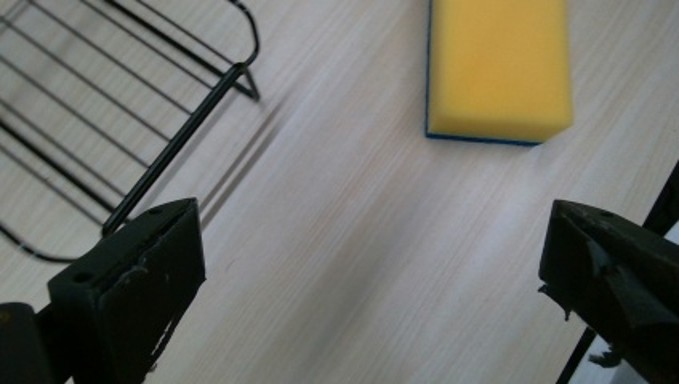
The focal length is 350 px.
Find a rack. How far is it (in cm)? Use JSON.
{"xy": [120, 55], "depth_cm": 22.6}
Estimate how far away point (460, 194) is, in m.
0.204
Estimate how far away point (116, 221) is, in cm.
16.1
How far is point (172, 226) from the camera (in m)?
0.077
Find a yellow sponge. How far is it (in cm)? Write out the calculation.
Pixel: (498, 96)
Edges: (429, 72), (569, 72)
Size in pixels = 569 − 429 = 140 px
True size ≈ 7.2 cm
Distance from the camera = focal length × true size / size in pixels = 350 × 7.2 / 140 = 18.0 cm
